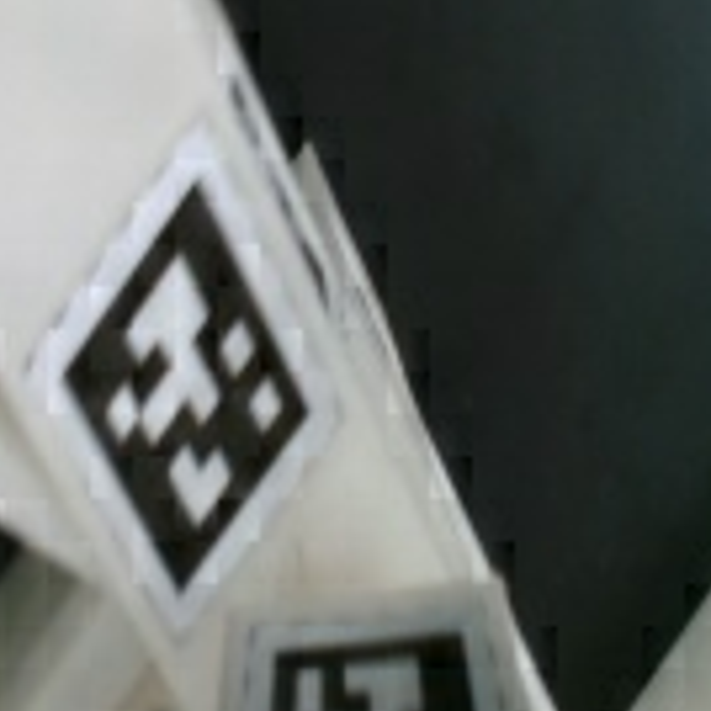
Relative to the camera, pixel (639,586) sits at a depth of 9 inches.
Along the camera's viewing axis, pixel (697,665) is 9 inches out.
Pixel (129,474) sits 4 inches from the camera.
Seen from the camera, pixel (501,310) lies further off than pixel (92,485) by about 4 inches.
